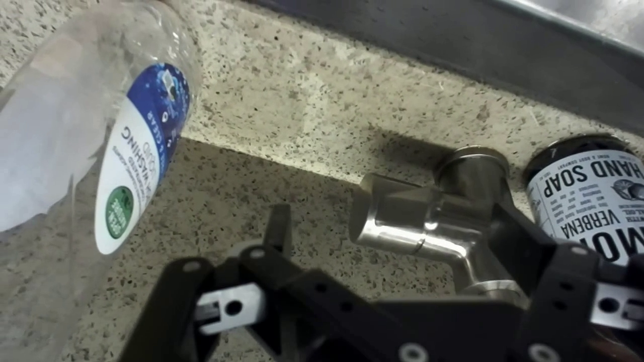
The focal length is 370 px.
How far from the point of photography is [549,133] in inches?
10.32

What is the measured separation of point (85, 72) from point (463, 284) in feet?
0.785

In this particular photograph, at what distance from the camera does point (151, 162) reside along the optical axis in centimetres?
19.3

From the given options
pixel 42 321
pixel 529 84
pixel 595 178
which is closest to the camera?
pixel 42 321

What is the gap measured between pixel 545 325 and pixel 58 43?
206 millimetres

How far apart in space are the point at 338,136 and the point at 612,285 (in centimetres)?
19.8

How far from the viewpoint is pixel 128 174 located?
0.560 feet

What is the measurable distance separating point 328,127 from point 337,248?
0.090 metres

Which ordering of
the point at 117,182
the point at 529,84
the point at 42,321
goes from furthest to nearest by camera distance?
1. the point at 529,84
2. the point at 42,321
3. the point at 117,182

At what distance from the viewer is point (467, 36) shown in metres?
0.287

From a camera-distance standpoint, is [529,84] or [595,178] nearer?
[595,178]

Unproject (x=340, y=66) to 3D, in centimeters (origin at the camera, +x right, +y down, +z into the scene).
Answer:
(1.0, -7.4, 23.6)

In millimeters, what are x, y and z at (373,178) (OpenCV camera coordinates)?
(31, -2, 237)

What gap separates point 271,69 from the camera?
0.243 metres

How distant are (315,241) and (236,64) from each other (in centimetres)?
13.6

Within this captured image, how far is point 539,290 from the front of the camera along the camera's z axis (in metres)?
0.091

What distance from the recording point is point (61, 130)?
0.558ft

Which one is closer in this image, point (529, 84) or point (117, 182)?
point (117, 182)

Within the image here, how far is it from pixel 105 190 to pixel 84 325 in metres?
0.093

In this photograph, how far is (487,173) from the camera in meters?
0.270

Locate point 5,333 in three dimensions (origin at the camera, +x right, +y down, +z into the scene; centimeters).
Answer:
(-16.1, 7.7, 18.7)

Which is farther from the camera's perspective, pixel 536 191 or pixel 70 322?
pixel 536 191

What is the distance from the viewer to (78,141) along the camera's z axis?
18.2cm
